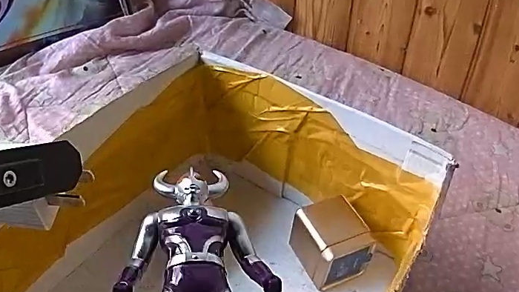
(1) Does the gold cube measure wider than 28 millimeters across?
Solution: yes
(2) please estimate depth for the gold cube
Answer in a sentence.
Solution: The gold cube sits about 322 millimeters away.
